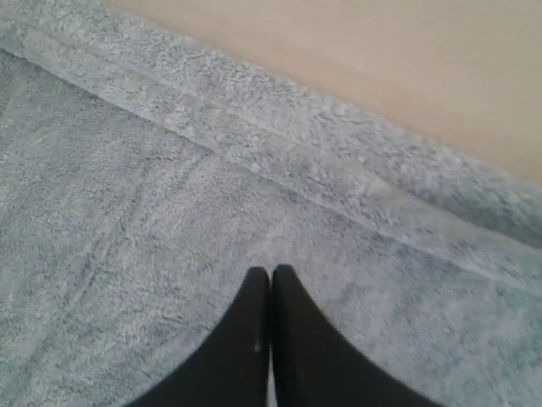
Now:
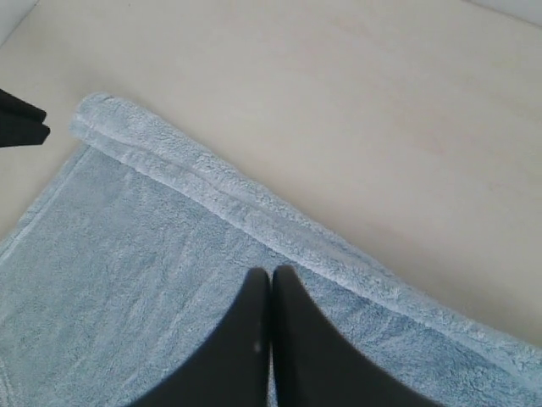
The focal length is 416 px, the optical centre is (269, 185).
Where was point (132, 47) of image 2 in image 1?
out of view
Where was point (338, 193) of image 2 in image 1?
out of view
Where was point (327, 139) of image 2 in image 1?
out of view
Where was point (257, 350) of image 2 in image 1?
on the gripper
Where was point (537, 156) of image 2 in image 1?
out of view
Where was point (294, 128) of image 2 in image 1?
out of view
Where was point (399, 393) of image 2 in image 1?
on the gripper
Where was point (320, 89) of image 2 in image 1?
out of view
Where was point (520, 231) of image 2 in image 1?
out of view
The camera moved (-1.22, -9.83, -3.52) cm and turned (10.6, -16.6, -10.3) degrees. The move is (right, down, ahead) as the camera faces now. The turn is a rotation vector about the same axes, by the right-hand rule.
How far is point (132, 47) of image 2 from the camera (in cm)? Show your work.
In image 1: out of view, so can't triangulate
Depth by eye: about 47.1 cm
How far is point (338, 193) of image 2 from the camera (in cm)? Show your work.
In image 1: out of view, so can't triangulate
Depth by eye: about 29.8 cm
